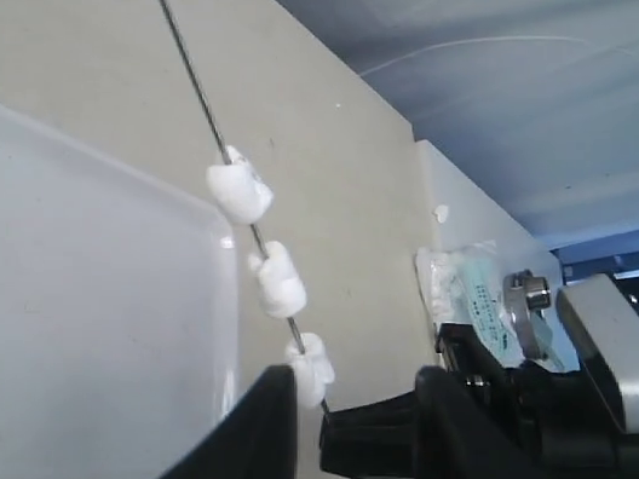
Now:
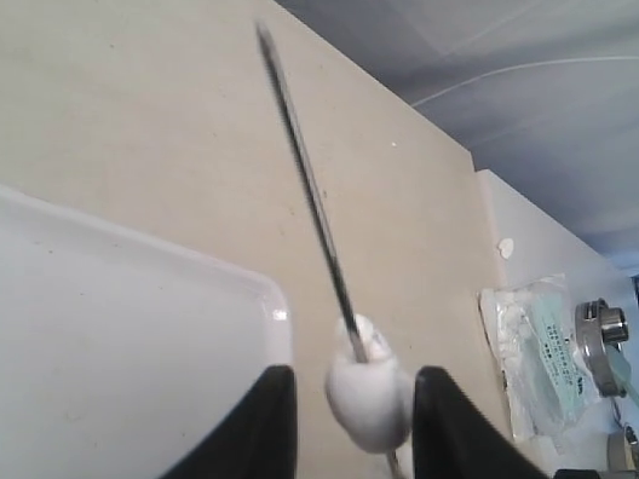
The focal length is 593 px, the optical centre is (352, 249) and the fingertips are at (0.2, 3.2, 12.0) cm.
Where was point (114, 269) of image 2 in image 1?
[69, 180]
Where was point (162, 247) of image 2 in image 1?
[116, 165]
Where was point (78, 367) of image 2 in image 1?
[35, 265]
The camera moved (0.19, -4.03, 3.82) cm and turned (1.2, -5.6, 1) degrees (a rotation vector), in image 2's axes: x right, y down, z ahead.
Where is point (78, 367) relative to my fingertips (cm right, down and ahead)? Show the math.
In image 1: (35, 265)
Lens distortion: small
Without the rotation = (35, 265) rotated by (-1.2, 5.6, -1) degrees = (106, 281)
Disparity in y = 281 - 367 = -86 px
Pixels from centre = 281 - 249 = 32 px
Depth = (focal length * move down - pixels from centre * move ahead) / disparity = (593 * (-4.03) - 32 * 3.82) / (-86) = (-2389.79 - 122.24) / (-86) = -2512.03 / (-86) = 29.2 cm
Right of the camera ≈ -13.3 cm
Down from the camera ≈ 5.7 cm
From the fingertips = (right, down, depth) - fingertips = (-13.3, 5.7, 29.2) - (0.2, 3.2, 12.0) = (-13.5, 2.5, 17.2) cm
Would closing now pinch that exact spot? no
